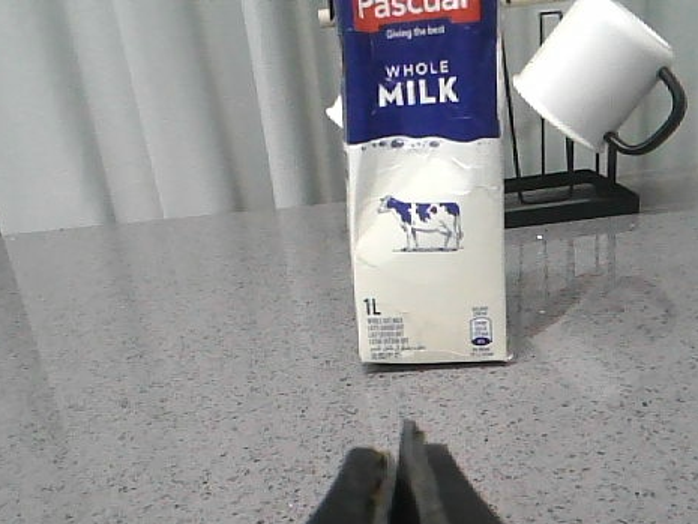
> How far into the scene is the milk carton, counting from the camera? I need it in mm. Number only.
325
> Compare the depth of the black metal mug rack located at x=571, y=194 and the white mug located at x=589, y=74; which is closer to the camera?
white mug
